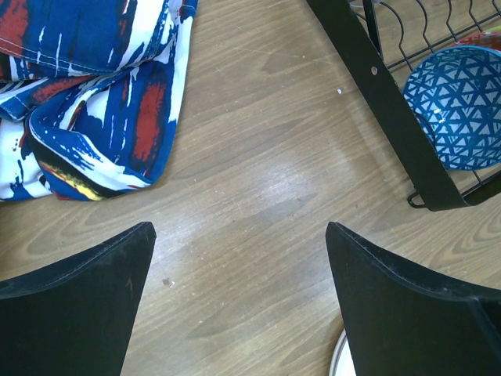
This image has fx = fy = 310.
Q: Viewed in portrait after an anticlockwise quarter-turn, does the rack at 361,41 lie toward the top or bottom?
A: Top.
Q: In normalised coordinates running from -1 at the right edge to +1 at the left edge, is the rack at 361,41's horizontal coordinate positive or negative?
A: Negative.
